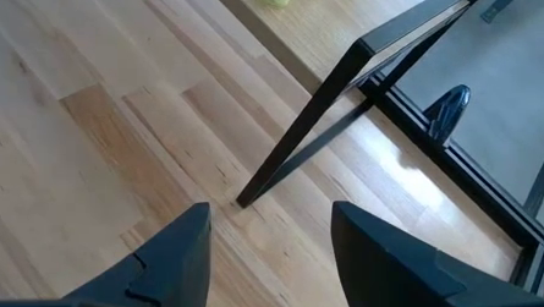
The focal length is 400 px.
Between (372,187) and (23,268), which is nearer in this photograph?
(23,268)

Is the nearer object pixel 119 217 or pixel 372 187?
pixel 119 217

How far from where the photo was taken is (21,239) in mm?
240

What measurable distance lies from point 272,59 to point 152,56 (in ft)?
0.418

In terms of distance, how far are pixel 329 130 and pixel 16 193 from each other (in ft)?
0.908

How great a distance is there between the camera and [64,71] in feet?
1.026

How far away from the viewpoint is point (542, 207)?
1.785 meters

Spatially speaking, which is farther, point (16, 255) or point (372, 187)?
point (372, 187)

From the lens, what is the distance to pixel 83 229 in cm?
25.9

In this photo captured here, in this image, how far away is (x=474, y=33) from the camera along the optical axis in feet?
7.756

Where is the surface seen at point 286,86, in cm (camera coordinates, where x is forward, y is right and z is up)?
(40.8, 1.4, 6.9)

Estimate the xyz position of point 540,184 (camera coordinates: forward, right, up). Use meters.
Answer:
(1.868, 1.203, -0.137)

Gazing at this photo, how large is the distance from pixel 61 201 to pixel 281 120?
206 millimetres

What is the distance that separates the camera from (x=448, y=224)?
400mm

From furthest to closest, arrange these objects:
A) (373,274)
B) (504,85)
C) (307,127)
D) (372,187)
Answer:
(504,85) > (372,187) > (307,127) > (373,274)

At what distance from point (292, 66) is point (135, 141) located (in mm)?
158

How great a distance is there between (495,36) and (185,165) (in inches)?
103.89

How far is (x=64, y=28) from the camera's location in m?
0.334

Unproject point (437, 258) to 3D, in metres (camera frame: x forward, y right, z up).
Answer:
(0.074, 0.030, -0.019)

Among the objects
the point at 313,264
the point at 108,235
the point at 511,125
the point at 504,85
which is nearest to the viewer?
the point at 108,235

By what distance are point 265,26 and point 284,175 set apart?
0.533 ft

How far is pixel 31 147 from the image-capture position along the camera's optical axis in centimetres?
27.1

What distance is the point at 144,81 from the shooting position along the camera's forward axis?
340mm
